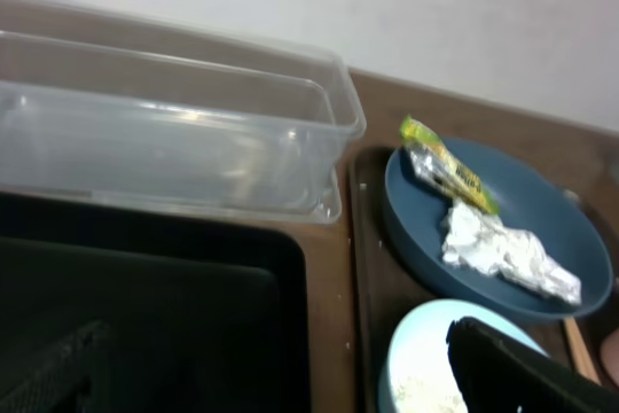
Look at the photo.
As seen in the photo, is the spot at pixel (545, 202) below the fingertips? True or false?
False.
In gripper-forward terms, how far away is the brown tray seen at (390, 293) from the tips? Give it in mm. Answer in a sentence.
In the pointing direction, the distance still to close between the jaws and the brown tray seen at (390, 293) is 172 mm.
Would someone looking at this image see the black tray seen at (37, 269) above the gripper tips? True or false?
True.
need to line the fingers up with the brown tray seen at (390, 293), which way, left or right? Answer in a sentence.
To reach the brown tray seen at (390, 293), the hand has to go right.
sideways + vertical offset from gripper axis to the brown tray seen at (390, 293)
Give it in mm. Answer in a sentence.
The sideways and vertical offset from the gripper's axis to the brown tray seen at (390, 293) is 90 mm right and 125 mm down.
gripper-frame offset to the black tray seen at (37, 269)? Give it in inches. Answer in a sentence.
In the end effector's own frame, reaching the black tray seen at (37, 269) takes a move of 6.6 in left, 3.1 in down and 5.5 in forward.
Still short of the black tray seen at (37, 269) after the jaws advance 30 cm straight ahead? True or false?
false
